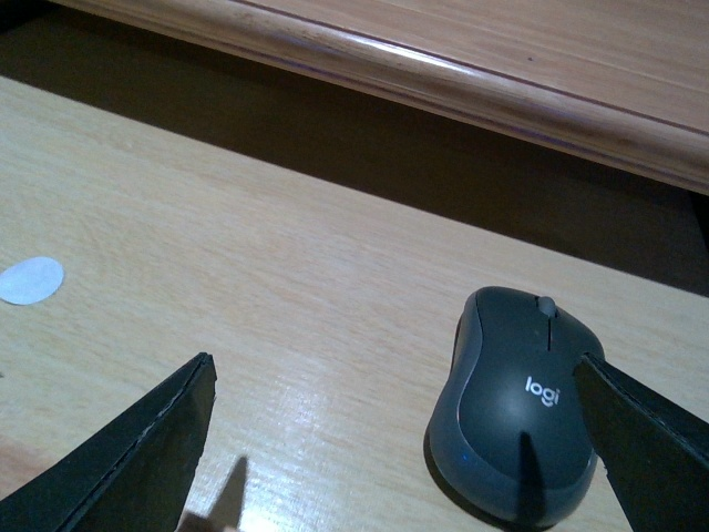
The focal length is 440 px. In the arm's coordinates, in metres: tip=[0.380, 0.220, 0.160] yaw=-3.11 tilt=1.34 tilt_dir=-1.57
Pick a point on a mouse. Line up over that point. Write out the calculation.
Mouse: at (520, 405)
Going straight down, the gripper lands at: (349, 491)
Offset right in the image ≈ 0.052 m
Offset up in the image ≈ 0.017 m
Image right, in the arm's axes = (cos(yaw), sin(yaw)) = (cos(-3.11), sin(-3.11)) = (-1.000, -0.032)
Image up, in the arm's axes = (-sin(yaw), cos(yaw)) = (0.032, -1.000)
Move = offset right × image right + offset up × image up = 0.052 × (-1.000, -0.032) + 0.017 × (0.032, -1.000) = (-0.051, -0.019) m
Goal = tip + move = (0.380, 0.220) + (-0.051, -0.019) = (0.329, 0.201) m
Length of the move = √((-0.051)² + (-0.019)²) = 0.054 m
Already lined up (within 0.02 m)? 0.054 ≥ 0.02, so no
